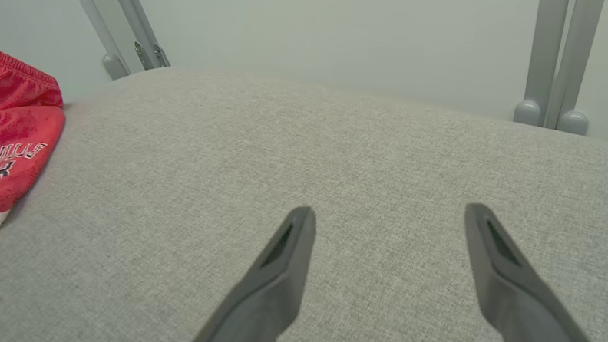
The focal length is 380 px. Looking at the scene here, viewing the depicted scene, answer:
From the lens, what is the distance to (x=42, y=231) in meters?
0.295

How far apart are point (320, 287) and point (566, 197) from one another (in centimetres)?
15.7

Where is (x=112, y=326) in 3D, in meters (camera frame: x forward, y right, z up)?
(0.211, -0.098, -0.081)

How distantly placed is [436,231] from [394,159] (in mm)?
79

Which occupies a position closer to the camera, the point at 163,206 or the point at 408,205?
the point at 408,205

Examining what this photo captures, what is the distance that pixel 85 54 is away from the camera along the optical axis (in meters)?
1.061

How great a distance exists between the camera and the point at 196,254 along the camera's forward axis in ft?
0.777

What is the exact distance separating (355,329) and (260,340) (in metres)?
0.110

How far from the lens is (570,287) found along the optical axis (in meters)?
0.160

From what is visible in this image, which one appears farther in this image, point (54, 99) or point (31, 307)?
point (54, 99)

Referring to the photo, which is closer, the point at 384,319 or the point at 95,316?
the point at 384,319

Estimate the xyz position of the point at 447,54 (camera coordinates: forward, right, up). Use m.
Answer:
(0.588, 0.229, 0.189)

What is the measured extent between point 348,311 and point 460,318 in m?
0.053

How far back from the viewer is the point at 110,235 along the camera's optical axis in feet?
0.888

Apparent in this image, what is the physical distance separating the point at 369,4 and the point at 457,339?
1.967ft

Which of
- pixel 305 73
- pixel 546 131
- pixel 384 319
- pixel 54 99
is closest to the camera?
pixel 384 319

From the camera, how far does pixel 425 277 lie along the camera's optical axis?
0.604 feet

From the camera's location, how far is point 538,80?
20.14 inches

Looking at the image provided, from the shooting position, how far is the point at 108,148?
376 mm

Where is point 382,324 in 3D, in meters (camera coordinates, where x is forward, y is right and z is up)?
(0.170, 0.036, -0.072)

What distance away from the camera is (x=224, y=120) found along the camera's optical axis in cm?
37.7

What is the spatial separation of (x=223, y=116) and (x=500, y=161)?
25.6 cm

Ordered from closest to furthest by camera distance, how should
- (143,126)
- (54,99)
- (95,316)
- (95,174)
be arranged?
(95,316) → (95,174) → (143,126) → (54,99)
